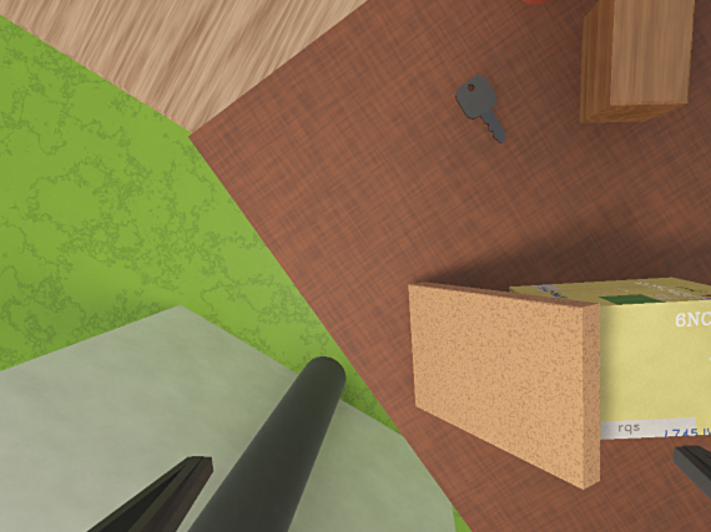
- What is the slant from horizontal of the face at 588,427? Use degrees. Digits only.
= 32
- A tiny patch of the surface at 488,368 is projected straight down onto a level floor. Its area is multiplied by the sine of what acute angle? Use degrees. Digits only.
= 34
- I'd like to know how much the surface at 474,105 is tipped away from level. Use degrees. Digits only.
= 0
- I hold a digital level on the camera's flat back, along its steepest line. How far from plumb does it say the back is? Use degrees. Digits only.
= 82
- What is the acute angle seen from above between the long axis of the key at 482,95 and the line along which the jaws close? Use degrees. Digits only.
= 59
